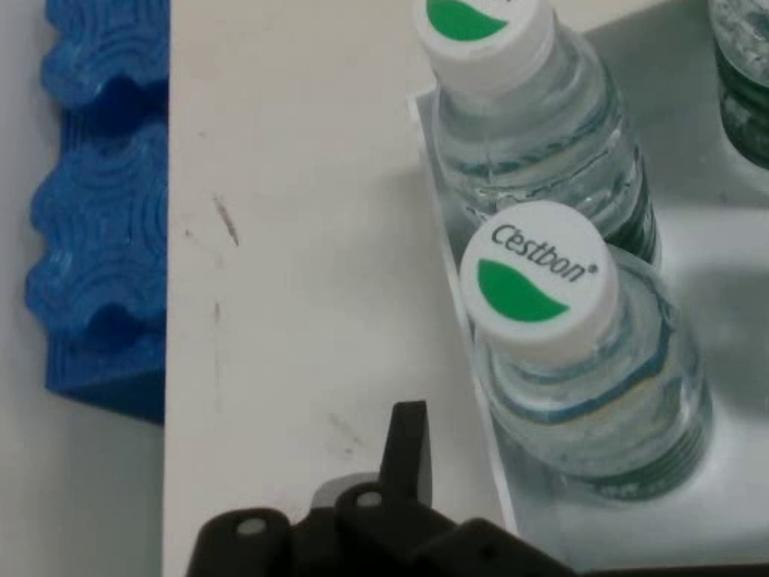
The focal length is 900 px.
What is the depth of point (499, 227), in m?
0.192
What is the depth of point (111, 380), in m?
0.545
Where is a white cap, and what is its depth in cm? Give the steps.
Position in the image: (485, 23)
Endpoints: (416, 27), (553, 27)
Apparent size = 553 - 416 = 137 px
Actual size ≈ 3.3 cm
Depth = focal length * actual size / apparent size = 900 * 3.3 / 137 = 21.7 cm
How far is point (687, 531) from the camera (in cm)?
34.4
